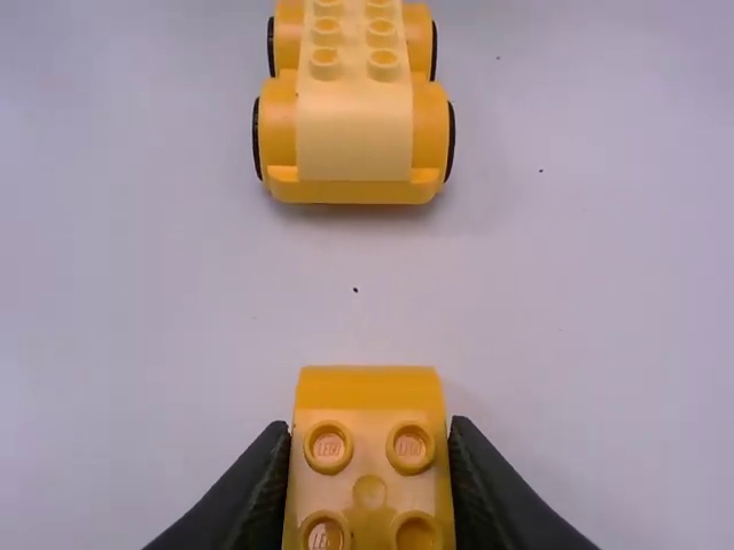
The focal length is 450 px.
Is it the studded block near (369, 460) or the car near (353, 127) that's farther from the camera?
It's the car.

